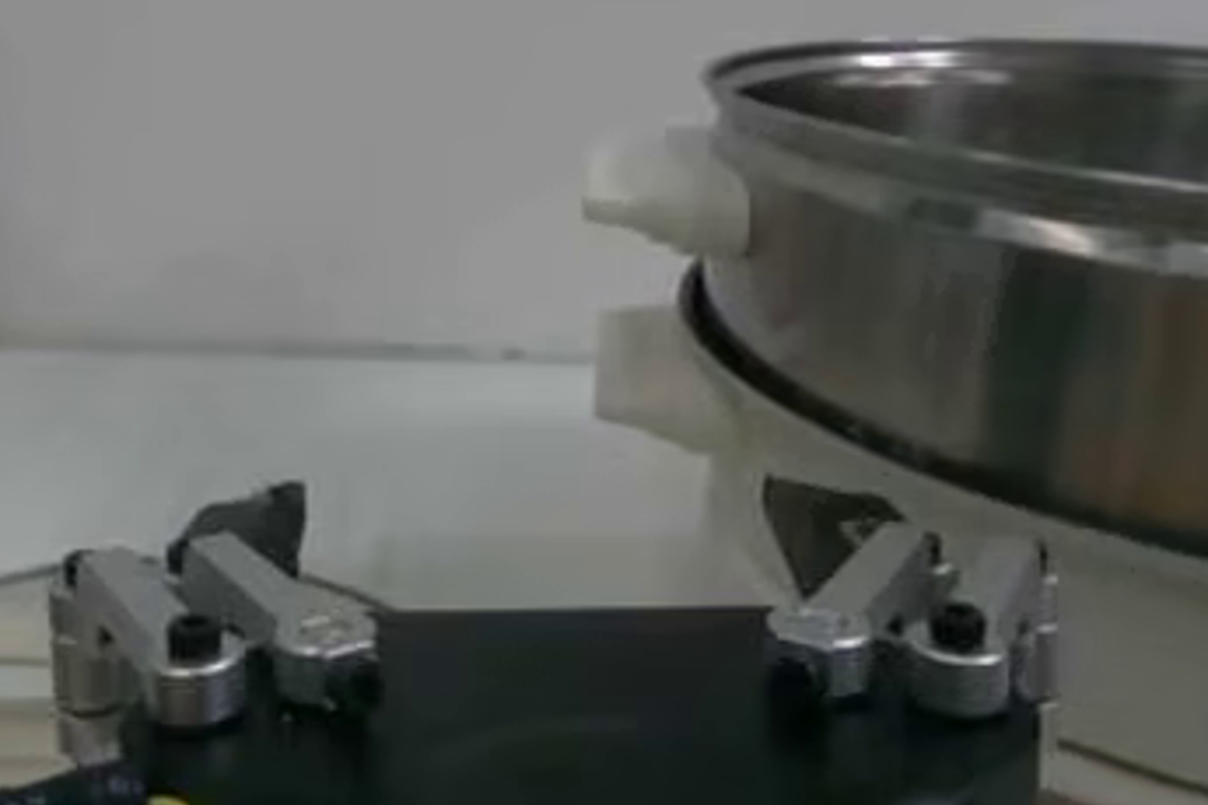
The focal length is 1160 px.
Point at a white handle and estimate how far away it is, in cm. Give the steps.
Position in the image: (667, 190)
Opposite edges: (586, 192), (747, 192)
Size in the image = 747 - 586 = 161 px
Actual size ≈ 4.5 cm
Distance from the camera = focal length × actual size / size in the image = 1160 × 4.5 / 161 = 32.4 cm
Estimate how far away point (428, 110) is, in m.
0.693
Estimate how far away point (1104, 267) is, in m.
0.228
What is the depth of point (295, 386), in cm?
68.3
